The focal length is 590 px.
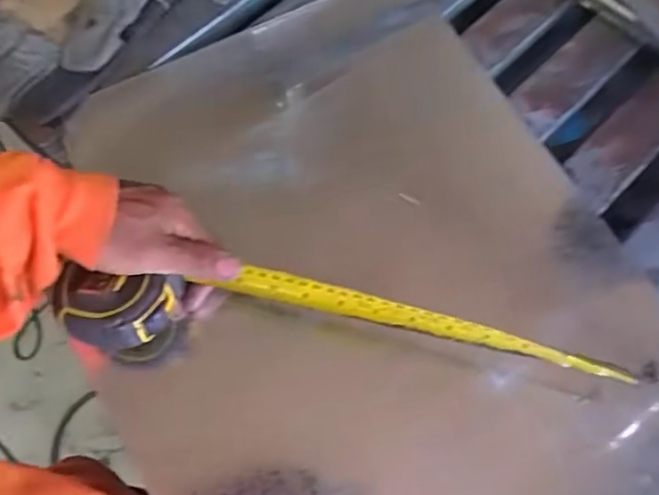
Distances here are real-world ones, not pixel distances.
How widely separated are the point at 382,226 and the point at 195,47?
0.246 meters

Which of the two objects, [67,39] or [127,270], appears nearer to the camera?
[127,270]

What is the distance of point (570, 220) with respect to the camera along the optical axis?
47.8 centimetres

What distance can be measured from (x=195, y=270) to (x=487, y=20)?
37.0 cm

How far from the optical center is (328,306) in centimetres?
42.0

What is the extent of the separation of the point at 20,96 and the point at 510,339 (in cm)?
44.7

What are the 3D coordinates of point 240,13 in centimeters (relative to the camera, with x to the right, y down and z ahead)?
(-8.7, -23.1, 58.5)

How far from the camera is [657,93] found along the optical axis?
52.5 centimetres

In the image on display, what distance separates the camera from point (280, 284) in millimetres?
421

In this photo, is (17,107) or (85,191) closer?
(85,191)

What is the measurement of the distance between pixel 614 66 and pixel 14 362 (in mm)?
1313

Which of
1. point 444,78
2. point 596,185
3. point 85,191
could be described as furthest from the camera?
point 444,78

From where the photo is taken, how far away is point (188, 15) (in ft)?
1.900

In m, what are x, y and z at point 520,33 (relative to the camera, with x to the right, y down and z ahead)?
(0.178, -0.199, 0.552)

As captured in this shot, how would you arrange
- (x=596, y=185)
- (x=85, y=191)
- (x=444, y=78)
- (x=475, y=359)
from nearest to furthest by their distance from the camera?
(x=85, y=191) < (x=475, y=359) < (x=596, y=185) < (x=444, y=78)

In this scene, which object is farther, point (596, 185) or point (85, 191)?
point (596, 185)

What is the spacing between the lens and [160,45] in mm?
563

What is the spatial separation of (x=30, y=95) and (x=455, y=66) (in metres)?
0.378

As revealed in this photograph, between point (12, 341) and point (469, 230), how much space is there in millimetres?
1221

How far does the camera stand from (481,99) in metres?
0.528

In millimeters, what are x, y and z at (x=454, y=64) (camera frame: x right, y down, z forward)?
(114, -167, 542)

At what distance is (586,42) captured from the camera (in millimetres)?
551

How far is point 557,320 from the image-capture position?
1.482 ft
